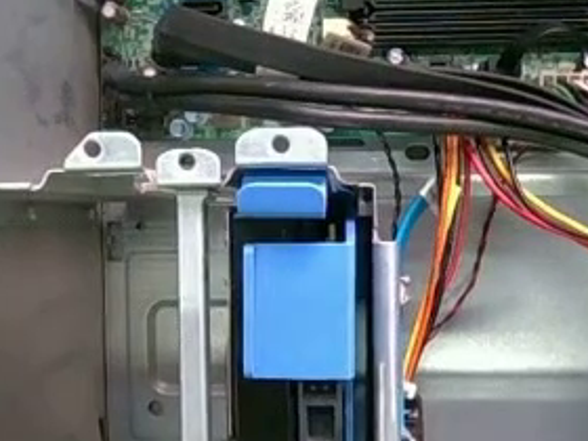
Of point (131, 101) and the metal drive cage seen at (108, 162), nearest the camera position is the metal drive cage seen at (108, 162).
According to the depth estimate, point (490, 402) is 31 cm from the camera.
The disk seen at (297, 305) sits 16 cm from the camera.
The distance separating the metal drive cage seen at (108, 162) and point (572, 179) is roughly 20 cm.
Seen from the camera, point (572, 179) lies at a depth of 31 cm.
